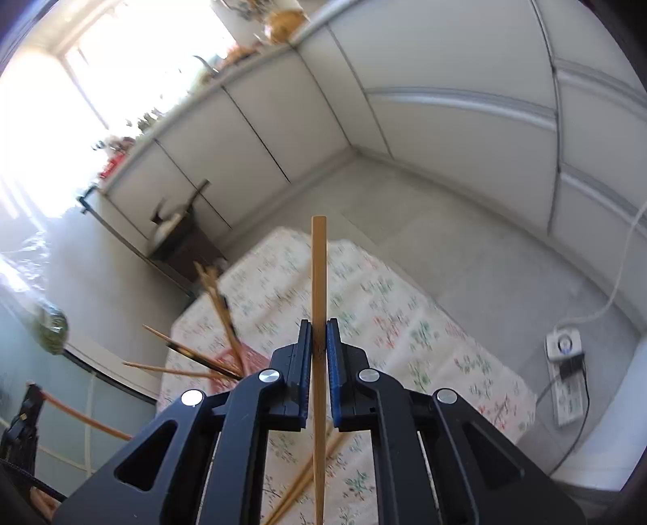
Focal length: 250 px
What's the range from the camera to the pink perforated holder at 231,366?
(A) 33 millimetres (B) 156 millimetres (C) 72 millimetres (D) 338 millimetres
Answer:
(D) 338 millimetres
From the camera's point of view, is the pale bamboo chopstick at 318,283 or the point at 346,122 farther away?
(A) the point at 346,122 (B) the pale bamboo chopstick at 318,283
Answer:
(A) the point at 346,122
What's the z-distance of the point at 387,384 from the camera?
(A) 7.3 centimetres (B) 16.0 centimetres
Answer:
(A) 7.3 centimetres
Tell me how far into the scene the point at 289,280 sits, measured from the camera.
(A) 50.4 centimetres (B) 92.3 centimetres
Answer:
(A) 50.4 centimetres
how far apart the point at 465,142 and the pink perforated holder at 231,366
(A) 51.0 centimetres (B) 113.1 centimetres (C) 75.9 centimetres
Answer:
(C) 75.9 centimetres
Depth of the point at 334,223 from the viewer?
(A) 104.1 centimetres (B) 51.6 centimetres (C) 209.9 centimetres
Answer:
(A) 104.1 centimetres
